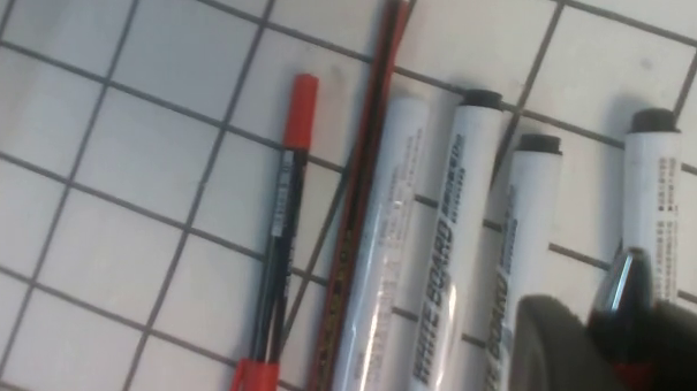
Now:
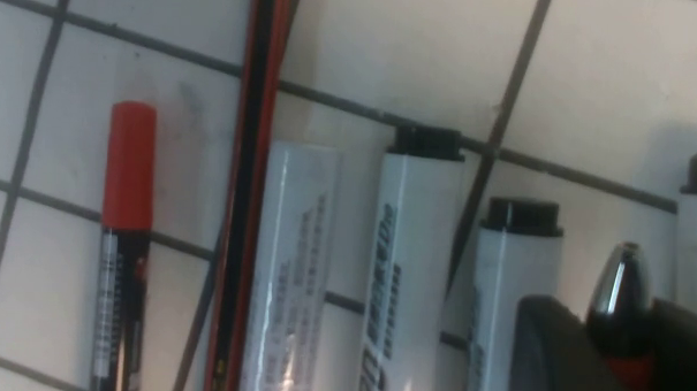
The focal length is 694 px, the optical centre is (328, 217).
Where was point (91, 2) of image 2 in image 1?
[283, 16]
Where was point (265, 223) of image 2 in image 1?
[385, 143]
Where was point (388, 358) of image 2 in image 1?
[454, 223]
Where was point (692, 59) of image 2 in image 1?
[639, 63]
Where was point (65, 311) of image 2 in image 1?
[249, 201]
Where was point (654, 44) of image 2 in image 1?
[617, 54]
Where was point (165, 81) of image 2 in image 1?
[323, 63]
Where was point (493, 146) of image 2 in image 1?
[519, 108]
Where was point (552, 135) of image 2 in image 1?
[555, 104]
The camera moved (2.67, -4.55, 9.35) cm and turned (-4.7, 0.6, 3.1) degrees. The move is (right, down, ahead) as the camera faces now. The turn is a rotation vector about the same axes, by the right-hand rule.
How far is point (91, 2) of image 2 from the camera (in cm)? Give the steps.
Match in image 1: (283, 16)
Lens distortion: small
Without the rotation = (283, 16) rotated by (4.7, -0.6, -3.1) degrees = (262, -44)
Shift in x = 262 - 91 = 171 px
Pixels from centre = 262 - 328 = -66 px
Depth = (focal length × move right - pixels from centre × move ahead) / shift = (694 × 2.67 - (-66) × 9.35) / 171 = (1852.98 - (-617.1)) / 171 = 2470.08 / 171 = 14.4 cm
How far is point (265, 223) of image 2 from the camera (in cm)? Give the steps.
Match in image 1: (385, 143)
Lens distortion: small
Without the rotation = (385, 143) rotated by (4.7, -0.6, -3.1) degrees = (373, 82)
Shift in y = 82 - 223 = -141 px
Pixels from centre = 82 - 217 = -135 px
Depth = (focal length × move down - pixels from centre × move ahead) / shift = (694 × (-4.55) - (-135) × 9.35) / (-141) = (-3157.7 - (-1262.25)) / (-141) = -1895.45 / (-141) = 13.4 cm
